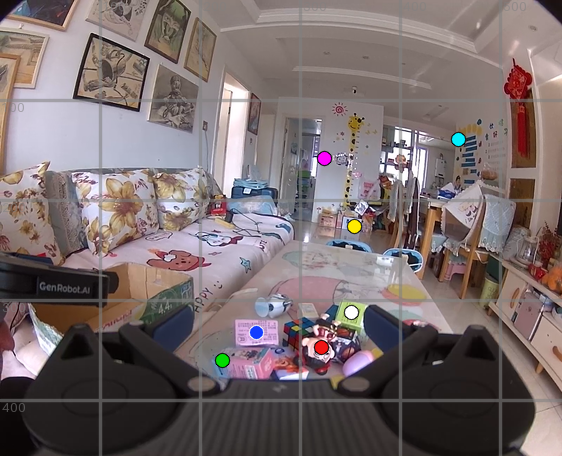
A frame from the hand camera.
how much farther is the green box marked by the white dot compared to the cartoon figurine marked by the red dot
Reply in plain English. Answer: Behind the cartoon figurine marked by the red dot, at a greater camera distance, sits the green box marked by the white dot, by 2.8 inches.
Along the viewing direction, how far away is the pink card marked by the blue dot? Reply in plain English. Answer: Along the camera's viewing axis, the pink card marked by the blue dot is 15.6 inches out.
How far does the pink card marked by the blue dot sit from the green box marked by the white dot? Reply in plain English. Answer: A straight line from the green box marked by the white dot to the pink card marked by the blue dot would be 6.9 inches long.
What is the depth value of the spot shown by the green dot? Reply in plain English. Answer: From where the picture was taken, the spot shown by the green dot is about 13.4 inches away.
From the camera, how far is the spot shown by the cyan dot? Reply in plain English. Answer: The z-distance from the camera to the spot shown by the cyan dot is 108.5 inches.
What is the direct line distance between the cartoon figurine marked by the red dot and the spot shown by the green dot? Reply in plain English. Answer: A string stretched from the cartoon figurine marked by the red dot to the spot shown by the green dot would measure 5.9 inches.
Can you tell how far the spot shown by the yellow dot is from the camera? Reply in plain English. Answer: The range from the camera to the spot shown by the yellow dot is 167.4 inches.
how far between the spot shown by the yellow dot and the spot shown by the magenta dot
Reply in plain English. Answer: Measured point to point, the spot shown by the yellow dot and the spot shown by the magenta dot are 51.0 inches apart.
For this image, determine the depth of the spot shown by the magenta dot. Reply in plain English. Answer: Seen from the camera, the spot shown by the magenta dot lies at a depth of 171.2 inches.
